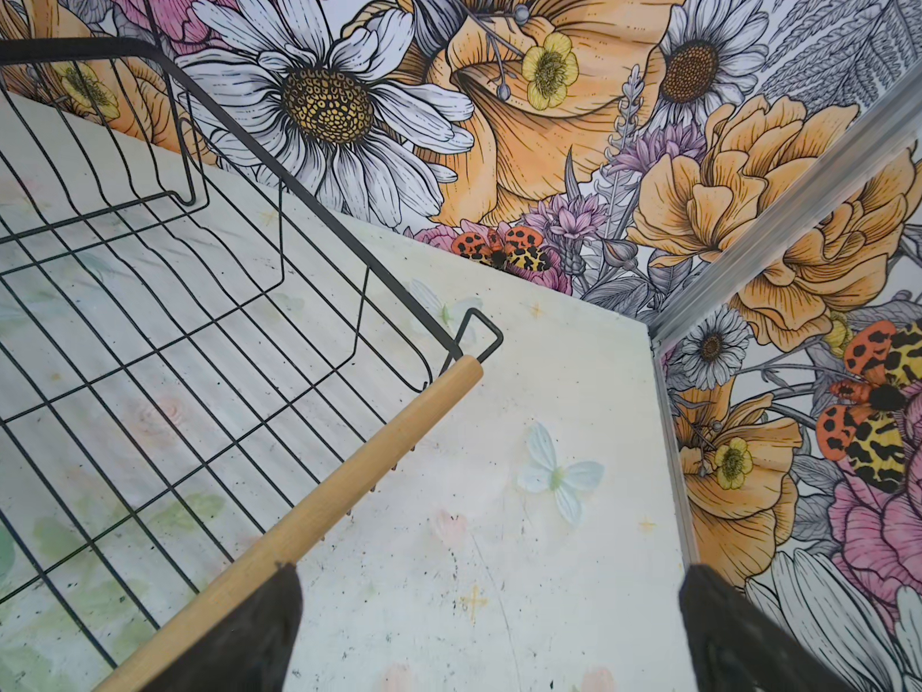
Nearest to the fingers out of the wooden handle and the rack located at [190, 342]?
the wooden handle

